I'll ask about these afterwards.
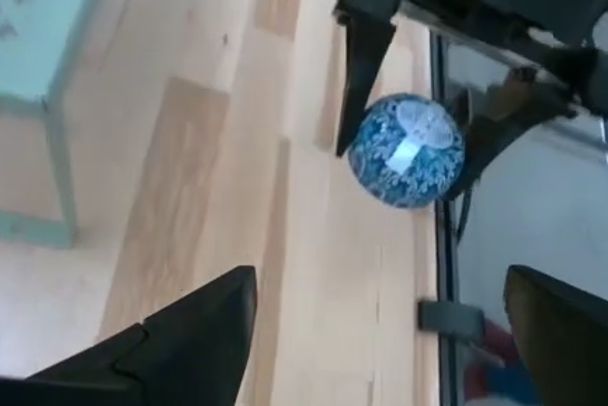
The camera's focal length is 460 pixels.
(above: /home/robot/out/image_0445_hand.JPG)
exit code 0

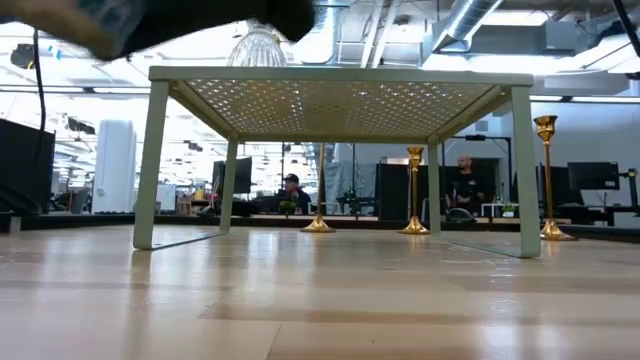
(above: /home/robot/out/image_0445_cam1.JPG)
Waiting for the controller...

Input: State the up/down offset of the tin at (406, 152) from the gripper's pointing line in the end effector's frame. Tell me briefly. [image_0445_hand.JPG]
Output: Around 4 mm up, I think.
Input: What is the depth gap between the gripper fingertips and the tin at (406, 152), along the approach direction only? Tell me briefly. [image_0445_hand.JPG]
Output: Approx. 134 mm.
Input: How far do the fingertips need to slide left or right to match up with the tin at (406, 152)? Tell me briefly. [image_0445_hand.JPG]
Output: 22 mm right or so.
